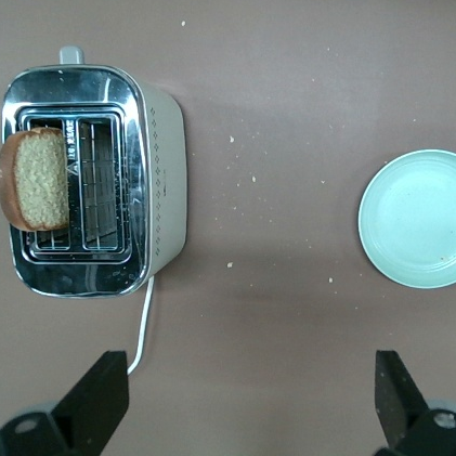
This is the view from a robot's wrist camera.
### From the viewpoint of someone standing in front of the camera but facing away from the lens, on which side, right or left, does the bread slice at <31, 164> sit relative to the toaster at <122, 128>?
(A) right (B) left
B

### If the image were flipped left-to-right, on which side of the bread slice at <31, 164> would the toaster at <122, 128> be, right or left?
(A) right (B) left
B

